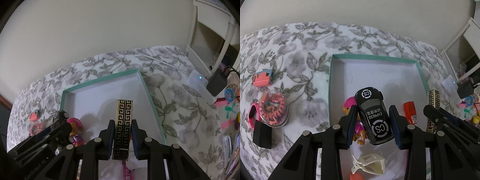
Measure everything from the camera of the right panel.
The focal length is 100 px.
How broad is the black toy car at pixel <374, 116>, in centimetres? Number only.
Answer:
3.0
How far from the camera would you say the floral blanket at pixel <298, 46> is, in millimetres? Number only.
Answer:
221
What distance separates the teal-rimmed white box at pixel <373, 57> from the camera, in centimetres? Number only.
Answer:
23.8
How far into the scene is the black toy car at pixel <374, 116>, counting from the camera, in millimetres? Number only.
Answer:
103
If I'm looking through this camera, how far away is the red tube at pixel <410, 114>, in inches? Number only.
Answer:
7.8
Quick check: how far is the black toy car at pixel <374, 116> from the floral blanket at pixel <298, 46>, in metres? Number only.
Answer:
0.279
